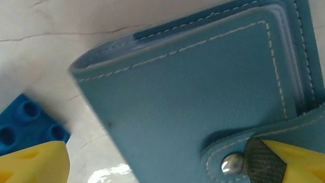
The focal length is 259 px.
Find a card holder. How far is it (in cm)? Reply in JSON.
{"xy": [198, 95], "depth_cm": 8.1}
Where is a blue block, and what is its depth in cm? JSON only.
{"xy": [14, 124], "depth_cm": 10.7}
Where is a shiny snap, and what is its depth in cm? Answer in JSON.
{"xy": [232, 164], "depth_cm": 9.0}
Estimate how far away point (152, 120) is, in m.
0.084
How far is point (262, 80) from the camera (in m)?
0.079
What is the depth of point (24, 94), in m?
0.119
